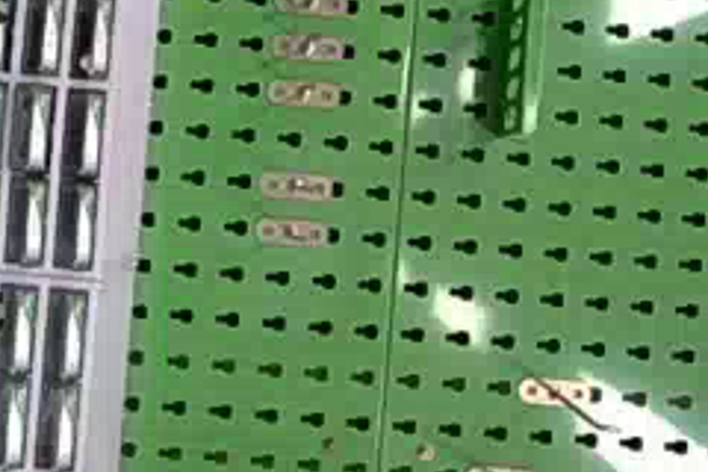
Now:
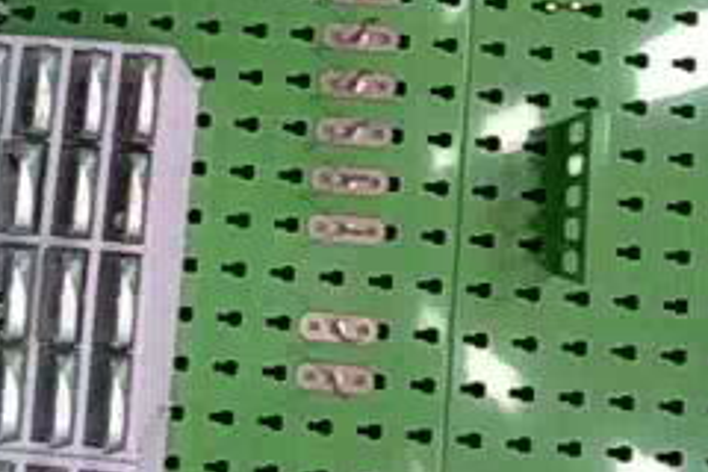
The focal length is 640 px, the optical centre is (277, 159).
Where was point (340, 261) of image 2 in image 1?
[298, 123]
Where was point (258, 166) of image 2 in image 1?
[220, 34]
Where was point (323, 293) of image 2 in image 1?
[281, 153]
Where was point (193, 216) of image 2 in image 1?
[158, 82]
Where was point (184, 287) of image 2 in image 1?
[150, 147]
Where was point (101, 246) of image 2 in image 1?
[68, 83]
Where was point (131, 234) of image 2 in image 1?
[96, 70]
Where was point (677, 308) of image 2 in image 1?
[609, 168]
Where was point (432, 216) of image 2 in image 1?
[384, 82]
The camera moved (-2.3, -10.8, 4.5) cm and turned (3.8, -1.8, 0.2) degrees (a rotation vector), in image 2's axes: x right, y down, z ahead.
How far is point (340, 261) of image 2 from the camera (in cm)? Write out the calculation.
In image 1: (298, 123)
Lens distortion: small
Without the rotation = (298, 123) rotated by (-3.8, 1.8, -0.2) degrees = (318, 165)
Disparity in y = 165 - 261 = -96 px
Pixels from centre = 165 - 159 = 6 px
Depth = (focal length * move down - pixels from centre * move ahead) / disparity = (640 * (-10.8) - 6 * 4.5) / (-96) = (-6912 - 27) / (-96) = -6939 / (-96) = 72.3 cm
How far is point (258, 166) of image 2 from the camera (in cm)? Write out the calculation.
In image 1: (220, 34)
Lens distortion: small
Without the rotation = (220, 34) rotated by (-3.8, 1.8, -0.2) degrees = (240, 78)
Disparity in y = 78 - 166 = -88 px
Pixels from centre = 78 - 159 = -81 px
Depth = (focal length * move down - pixels from centre * move ahead) / disparity = (640 * (-10.8) - (-81) * 4.5) / (-88) = (-6912 - (-364.5)) / (-88) = -6547.5 / (-88) = 74.4 cm
